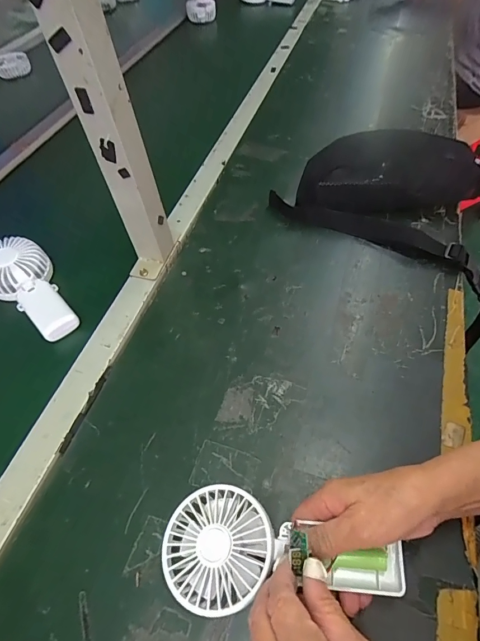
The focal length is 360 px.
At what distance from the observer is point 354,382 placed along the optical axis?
0.397 meters

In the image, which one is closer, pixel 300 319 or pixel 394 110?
pixel 300 319

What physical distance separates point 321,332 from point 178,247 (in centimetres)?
25.6

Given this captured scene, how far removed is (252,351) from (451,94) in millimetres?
734

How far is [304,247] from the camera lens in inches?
20.82

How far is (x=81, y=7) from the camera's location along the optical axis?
0.314 metres

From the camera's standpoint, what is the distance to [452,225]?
523mm

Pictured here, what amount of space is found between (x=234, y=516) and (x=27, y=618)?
191mm

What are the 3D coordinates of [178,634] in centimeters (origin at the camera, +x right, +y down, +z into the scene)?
(-4.8, 25.0, 28.5)

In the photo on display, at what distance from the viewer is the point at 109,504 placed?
0.352 metres

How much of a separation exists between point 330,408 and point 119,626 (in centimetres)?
26.5

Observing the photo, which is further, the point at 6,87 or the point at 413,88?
the point at 6,87

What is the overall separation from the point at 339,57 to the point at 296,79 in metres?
0.194

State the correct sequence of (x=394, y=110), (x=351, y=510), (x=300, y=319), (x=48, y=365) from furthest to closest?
(x=394, y=110) → (x=48, y=365) → (x=300, y=319) → (x=351, y=510)

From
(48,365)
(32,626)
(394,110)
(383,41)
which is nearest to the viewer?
(32,626)

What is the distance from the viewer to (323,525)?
0.269m

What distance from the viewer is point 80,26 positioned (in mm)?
316

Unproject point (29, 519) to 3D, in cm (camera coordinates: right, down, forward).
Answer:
(-19.6, 18.7, 34.6)

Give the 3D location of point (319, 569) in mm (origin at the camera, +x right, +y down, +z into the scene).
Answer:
(55, 171, 241)

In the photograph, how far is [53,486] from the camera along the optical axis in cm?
36.4

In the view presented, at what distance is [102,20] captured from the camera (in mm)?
337

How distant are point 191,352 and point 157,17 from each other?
1.535 metres

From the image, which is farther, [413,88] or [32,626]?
[413,88]
